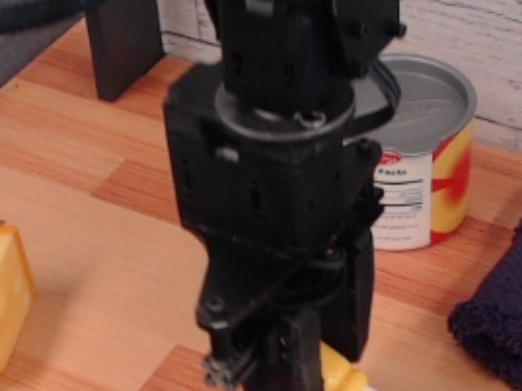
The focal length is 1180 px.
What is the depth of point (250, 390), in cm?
39.7
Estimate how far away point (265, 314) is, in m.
0.358
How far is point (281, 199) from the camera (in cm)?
34.5
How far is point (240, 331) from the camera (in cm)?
35.8
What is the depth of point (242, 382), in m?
0.392
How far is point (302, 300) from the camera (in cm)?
36.7
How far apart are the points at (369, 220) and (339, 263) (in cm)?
1.7
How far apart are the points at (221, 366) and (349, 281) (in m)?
0.066
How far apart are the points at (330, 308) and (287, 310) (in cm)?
5.1
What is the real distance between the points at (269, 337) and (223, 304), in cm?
2.9
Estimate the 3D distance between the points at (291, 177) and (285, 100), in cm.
2.4
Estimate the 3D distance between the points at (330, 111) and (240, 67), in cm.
2.8
